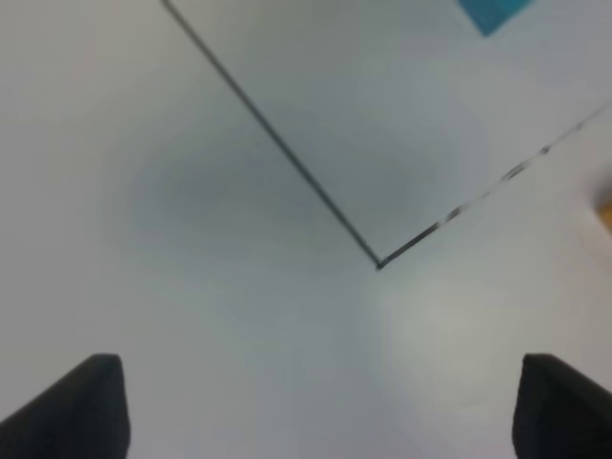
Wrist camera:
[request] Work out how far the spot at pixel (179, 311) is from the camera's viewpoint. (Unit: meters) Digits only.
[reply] 0.310
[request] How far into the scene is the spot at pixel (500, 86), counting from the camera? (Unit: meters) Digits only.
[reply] 0.283
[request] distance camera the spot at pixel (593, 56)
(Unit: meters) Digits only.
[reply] 0.278
